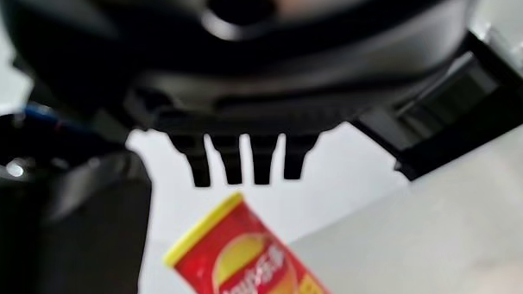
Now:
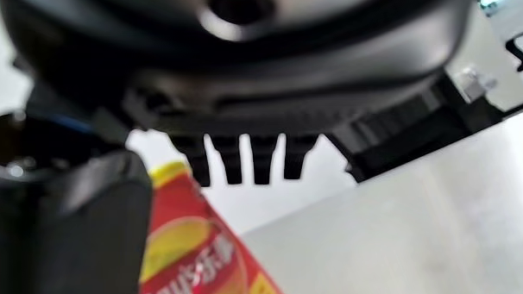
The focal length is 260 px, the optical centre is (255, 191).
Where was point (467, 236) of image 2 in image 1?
out of view
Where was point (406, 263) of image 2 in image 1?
[462, 261]
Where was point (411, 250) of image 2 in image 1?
[467, 248]
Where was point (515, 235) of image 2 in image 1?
out of view
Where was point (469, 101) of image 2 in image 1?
out of view
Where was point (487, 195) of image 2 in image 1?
out of view
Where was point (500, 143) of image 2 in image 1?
out of view
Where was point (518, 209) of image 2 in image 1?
out of view
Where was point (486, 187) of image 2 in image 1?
out of view
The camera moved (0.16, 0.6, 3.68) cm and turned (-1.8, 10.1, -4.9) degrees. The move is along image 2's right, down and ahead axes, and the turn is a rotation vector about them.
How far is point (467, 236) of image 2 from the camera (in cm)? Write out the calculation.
Same point in image 1: out of view, so can't triangulate
Depth ≈ 24.2 cm
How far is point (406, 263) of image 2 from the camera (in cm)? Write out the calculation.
Same point in image 1: (462, 261)
Lens distortion: small
Corrected for the turn = (462, 261) rotated by (1.8, -10.1, 4.9) degrees = (389, 259)
Shift in x = 389 − 406 = -17 px
Pixels from centre = 389 − 255 = 134 px
Depth = (focal length × move right − pixels from centre × move ahead) / shift = (260 × 0.16 − 134 × 3.68) / (-17) = (41.6 − 493.12) / (-17) = -451.52 / (-17) = 26.6 cm
